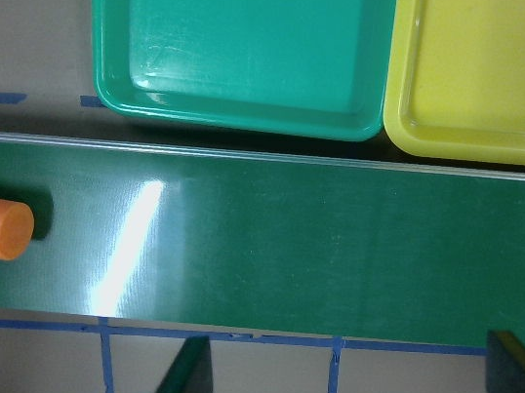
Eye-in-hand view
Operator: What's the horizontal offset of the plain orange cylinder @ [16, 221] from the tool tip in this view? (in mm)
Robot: left: 237
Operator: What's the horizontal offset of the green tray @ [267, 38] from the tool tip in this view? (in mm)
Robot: left: 51
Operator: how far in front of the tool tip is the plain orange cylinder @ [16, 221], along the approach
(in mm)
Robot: 183
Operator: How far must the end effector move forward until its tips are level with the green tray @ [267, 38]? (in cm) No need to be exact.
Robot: 25
